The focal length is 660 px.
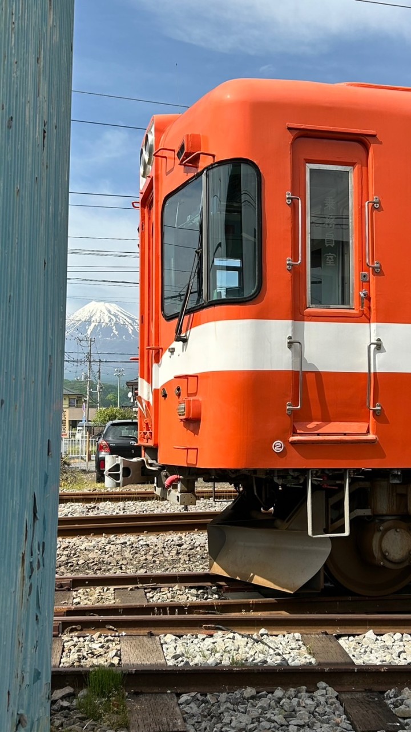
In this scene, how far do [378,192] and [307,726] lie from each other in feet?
11.7

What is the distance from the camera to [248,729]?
3.33 meters

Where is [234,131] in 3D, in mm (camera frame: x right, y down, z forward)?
(214, -1700, 4793)

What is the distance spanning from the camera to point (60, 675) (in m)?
3.77

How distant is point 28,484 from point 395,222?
3.89 meters

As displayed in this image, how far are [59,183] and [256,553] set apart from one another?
4132 millimetres

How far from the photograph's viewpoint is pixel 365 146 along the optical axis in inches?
196

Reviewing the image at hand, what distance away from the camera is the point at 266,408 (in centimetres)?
461

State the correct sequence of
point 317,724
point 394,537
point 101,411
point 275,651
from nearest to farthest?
point 317,724, point 275,651, point 394,537, point 101,411

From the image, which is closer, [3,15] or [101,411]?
[3,15]

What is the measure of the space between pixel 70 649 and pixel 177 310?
8.88ft

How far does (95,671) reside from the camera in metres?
3.72

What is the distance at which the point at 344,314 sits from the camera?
4824 millimetres

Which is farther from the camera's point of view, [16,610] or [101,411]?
[101,411]

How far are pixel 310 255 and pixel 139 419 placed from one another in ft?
9.49

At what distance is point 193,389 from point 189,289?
0.79 metres

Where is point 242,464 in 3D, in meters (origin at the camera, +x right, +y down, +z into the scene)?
(0.26, 0.68, 4.57)

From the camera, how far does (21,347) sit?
69.4 inches

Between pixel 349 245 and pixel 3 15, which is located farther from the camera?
pixel 349 245

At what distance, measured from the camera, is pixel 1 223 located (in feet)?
5.31

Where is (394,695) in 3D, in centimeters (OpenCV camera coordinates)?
(109, 191, 382)

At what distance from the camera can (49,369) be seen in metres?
2.02

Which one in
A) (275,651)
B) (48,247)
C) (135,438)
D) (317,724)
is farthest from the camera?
(135,438)
